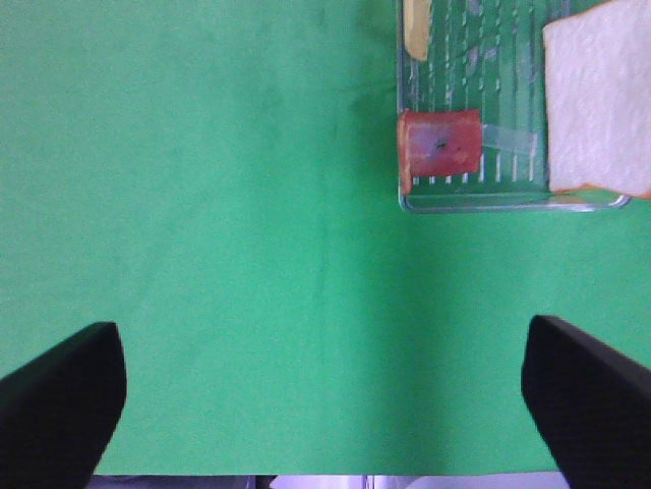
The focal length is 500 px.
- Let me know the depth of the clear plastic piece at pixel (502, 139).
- 33.8 centimeters
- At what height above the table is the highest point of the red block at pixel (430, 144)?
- 3.5 centimeters
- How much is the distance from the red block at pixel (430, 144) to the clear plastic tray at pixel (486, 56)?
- 6.8 centimeters
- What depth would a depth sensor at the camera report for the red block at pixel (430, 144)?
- 33.5 centimeters
